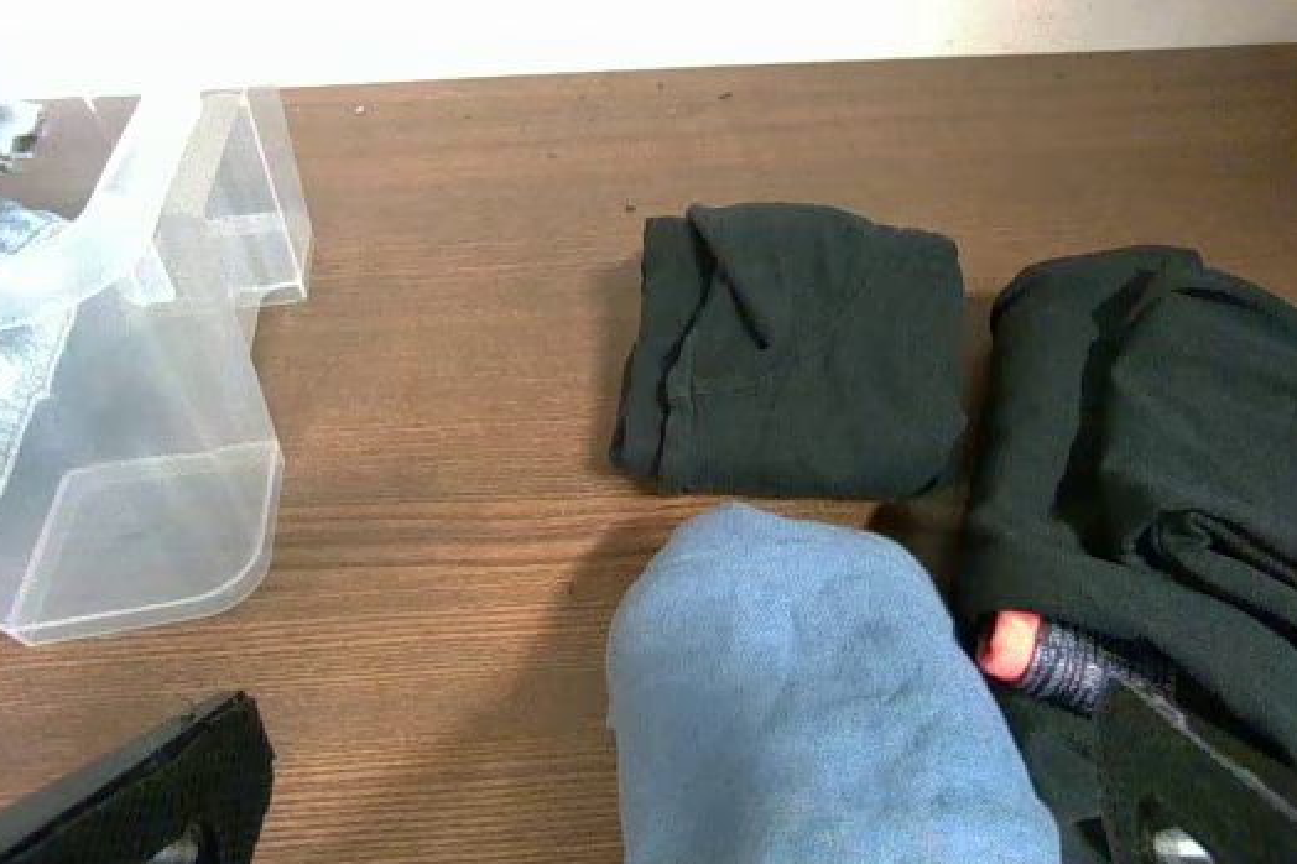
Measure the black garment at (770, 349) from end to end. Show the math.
Actual size ≈ 11.3 cm
Edges: (638, 342), (957, 360)
Size in pixels = √((957 − 638)² + (360 − 342)²) = 320 px
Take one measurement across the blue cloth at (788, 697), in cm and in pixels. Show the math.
Actual size ≈ 8.3 cm
Edges: (613, 700), (989, 695)
Size in pixels = √((989 − 613)² + (700 − 695)²) = 376 px
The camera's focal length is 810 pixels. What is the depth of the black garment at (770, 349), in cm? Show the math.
Distance from the camera = focal length × actual size ÷ size in pixels = 810 × 11.3 ÷ 320 = 28.6 cm
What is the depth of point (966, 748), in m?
0.15
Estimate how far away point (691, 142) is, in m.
0.49
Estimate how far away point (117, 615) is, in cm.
25.6
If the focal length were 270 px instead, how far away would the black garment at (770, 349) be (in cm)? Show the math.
Distance from the camera = focal length × actual size ÷ size in pixels = 270 × 11.3 ÷ 320 = 9.5 cm
